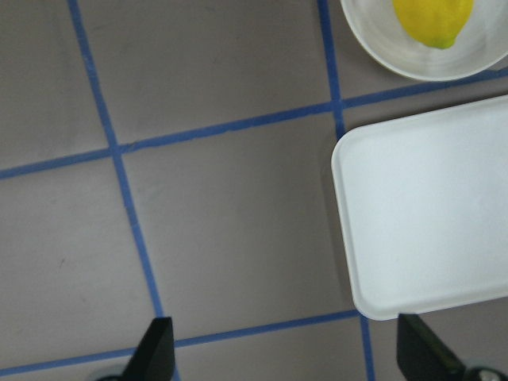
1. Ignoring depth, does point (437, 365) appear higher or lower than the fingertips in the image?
In the image, point (437, 365) appears lower than the fingertips.
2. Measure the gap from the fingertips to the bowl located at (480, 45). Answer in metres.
I estimate 0.346m.
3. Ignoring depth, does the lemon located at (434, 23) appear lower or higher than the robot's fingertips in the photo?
In the photo, the lemon located at (434, 23) appears higher than the robot's fingertips.
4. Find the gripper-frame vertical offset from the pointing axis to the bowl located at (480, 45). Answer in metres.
You'd move 0.175m up.
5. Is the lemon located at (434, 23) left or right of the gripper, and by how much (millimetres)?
I'd say 139mm to the right.
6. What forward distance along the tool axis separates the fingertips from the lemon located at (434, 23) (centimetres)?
Approx. 17.3cm.
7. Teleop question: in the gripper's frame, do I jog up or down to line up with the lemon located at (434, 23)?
It's up.
